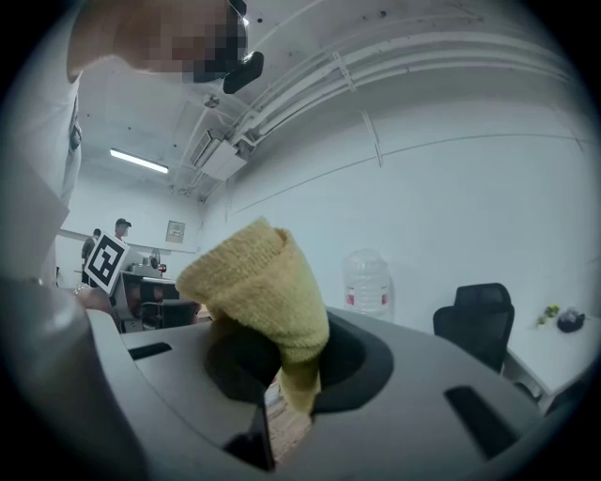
Measure how far the surface at <348, 233> and the surface at <212, 194> are from each other.
3.66 m
For this image, is the camera closer to the surface at <212, 194> or not, when compared with the surface at <348, 233>? Write 1 for yes and 0 for no.
0
Which is farther out, the surface at <175, 189> or the surface at <290, 134>?
the surface at <175, 189>
What's the z-distance of the surface at <289, 171> from the camera?
1.56 m
Depth reading at the surface at <249, 183>?
2.10 m
Let me know the depth of the surface at <242, 211>.
2.08 m
